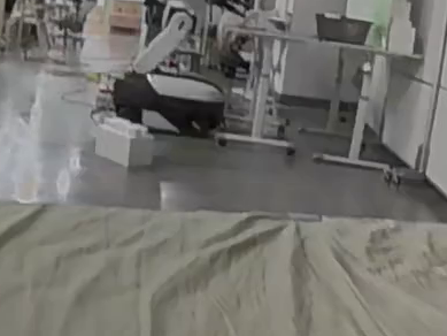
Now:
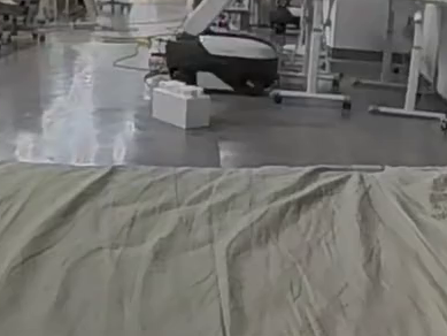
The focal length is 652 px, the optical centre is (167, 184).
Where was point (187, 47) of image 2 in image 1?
[136, 85]
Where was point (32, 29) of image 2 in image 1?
out of view
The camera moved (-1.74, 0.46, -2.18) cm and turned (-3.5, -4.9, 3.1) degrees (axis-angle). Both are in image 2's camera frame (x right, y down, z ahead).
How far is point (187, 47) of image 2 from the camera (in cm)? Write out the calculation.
In image 1: (136, 85)
Lens distortion: small
With the camera's turn undone = (136, 85) rotated by (3.5, 4.9, -3.1) degrees = (185, 44)
Parallax in y = 44 - 47 = -3 px, too small to triangulate
Depth by eye ≈ 403.4 cm
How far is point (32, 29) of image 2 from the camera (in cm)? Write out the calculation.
In image 1: out of view, so can't triangulate
Depth by eye ≈ 635.5 cm
